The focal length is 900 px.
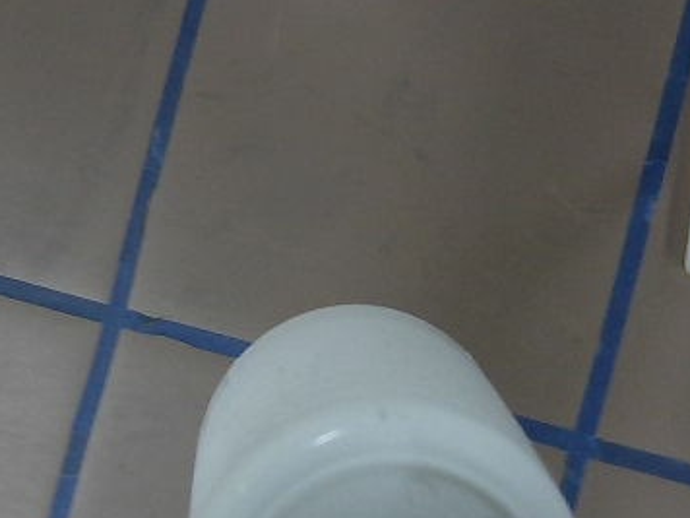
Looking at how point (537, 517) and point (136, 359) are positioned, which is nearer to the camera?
point (537, 517)

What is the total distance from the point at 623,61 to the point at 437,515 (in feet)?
1.160

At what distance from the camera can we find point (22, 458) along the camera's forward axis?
454mm

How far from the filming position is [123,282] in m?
0.454

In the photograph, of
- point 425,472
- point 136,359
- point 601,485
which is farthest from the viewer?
point 136,359

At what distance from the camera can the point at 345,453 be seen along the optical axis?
0.411 ft

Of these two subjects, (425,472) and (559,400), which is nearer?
(425,472)

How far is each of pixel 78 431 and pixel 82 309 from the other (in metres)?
0.062

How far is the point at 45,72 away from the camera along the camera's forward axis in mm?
466

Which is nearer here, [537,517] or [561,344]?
[537,517]

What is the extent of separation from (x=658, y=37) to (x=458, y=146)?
105mm

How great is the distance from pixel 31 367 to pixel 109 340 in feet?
0.144

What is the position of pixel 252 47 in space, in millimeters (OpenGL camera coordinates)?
(-46, 106, -455)

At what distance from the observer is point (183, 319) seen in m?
0.450

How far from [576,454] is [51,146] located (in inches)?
11.93

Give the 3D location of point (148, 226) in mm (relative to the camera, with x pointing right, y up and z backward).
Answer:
(-100, 17, -455)

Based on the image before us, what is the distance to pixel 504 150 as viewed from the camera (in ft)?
1.436

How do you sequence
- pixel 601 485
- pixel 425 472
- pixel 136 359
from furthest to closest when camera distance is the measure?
pixel 136 359, pixel 601 485, pixel 425 472

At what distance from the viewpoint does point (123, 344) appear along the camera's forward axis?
452 millimetres

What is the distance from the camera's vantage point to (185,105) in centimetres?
45.7

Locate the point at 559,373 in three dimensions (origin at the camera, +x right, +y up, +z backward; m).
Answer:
(0.101, -0.054, -0.428)

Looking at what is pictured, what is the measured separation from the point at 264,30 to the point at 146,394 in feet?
0.632

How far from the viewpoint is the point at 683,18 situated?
433 mm
